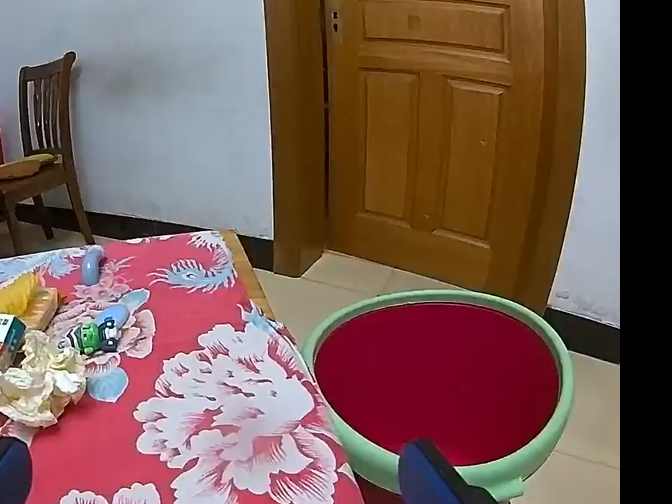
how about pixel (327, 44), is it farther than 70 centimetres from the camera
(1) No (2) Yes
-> (2) Yes
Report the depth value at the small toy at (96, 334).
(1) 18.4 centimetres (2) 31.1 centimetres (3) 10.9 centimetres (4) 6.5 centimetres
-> (2) 31.1 centimetres
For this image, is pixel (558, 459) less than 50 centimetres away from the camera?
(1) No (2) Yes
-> (1) No
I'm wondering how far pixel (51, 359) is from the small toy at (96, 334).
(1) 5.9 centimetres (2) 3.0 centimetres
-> (1) 5.9 centimetres
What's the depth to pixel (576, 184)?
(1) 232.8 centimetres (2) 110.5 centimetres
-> (2) 110.5 centimetres
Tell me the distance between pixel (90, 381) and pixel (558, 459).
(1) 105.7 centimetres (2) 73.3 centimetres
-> (1) 105.7 centimetres
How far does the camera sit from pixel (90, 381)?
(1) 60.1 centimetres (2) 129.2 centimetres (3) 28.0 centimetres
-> (3) 28.0 centimetres
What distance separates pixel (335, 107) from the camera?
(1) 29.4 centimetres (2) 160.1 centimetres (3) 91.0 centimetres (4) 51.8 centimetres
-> (2) 160.1 centimetres
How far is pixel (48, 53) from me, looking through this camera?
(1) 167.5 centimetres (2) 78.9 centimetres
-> (1) 167.5 centimetres
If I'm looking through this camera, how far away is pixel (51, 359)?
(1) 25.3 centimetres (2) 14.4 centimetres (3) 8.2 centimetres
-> (1) 25.3 centimetres
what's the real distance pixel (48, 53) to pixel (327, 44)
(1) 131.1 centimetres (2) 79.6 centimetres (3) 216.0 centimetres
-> (1) 131.1 centimetres
